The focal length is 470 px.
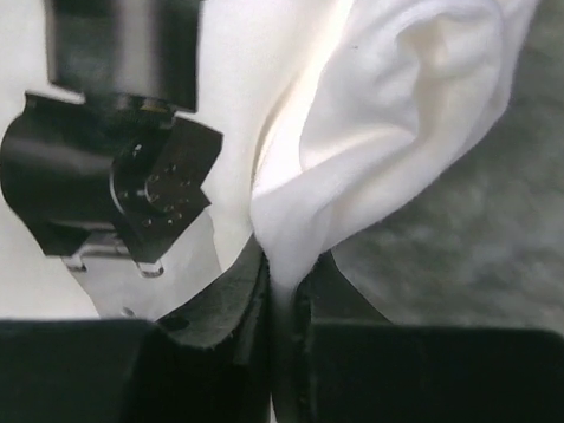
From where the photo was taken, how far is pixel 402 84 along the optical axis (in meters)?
0.100

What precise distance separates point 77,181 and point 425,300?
4.55 inches

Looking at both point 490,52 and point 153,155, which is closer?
point 490,52

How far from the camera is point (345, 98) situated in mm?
102

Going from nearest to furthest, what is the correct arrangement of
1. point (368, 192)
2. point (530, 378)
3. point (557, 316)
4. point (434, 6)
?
point (530, 378) < point (434, 6) < point (368, 192) < point (557, 316)

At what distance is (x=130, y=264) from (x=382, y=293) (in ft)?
0.272

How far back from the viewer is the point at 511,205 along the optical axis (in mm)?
142

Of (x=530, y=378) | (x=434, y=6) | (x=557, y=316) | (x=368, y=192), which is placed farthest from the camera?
(x=557, y=316)

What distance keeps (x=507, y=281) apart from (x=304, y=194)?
83mm

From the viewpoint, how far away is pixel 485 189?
143 millimetres

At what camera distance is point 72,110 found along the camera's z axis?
0.405ft

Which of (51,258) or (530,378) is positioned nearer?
(530,378)

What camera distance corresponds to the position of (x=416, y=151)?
109 millimetres

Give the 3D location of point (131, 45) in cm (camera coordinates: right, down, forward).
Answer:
(-3.6, -4.0, 11.0)

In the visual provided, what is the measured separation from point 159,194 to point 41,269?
0.177 feet

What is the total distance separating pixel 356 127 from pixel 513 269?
0.270 feet

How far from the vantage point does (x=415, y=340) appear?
0.033 m

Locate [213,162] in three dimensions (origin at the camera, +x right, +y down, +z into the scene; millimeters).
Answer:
(-18, -13, 126)

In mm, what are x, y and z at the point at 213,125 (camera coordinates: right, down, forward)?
(-18, -22, 121)

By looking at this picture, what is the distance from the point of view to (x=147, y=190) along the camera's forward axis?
13.2 centimetres

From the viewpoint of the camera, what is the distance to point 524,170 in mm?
138

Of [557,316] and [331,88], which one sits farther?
[557,316]
